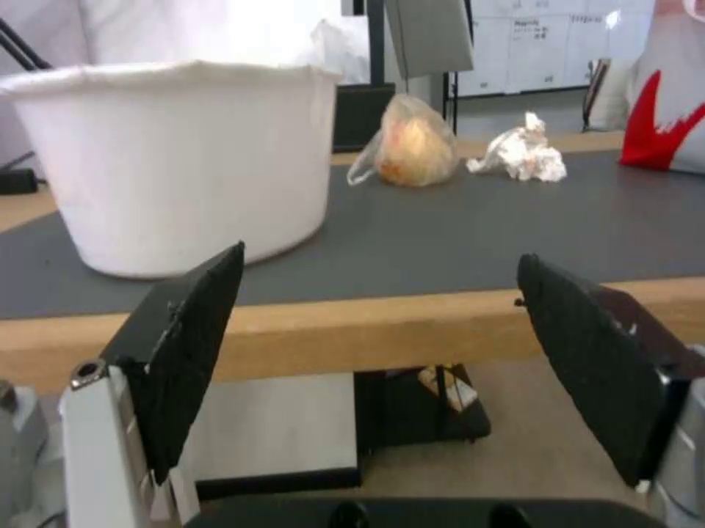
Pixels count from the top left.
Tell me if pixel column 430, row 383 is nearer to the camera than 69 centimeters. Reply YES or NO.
NO
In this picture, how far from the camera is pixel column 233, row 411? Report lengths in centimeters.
It's roughly 101.1 centimeters from the lens.
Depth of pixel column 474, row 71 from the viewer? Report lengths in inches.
108.2 inches, roughly.
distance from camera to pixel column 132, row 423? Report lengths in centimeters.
Estimated at 7.3 centimeters.
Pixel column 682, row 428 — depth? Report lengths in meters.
Depth: 0.070 meters.
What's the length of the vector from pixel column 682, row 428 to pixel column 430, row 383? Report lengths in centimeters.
They're about 131.0 centimeters apart.
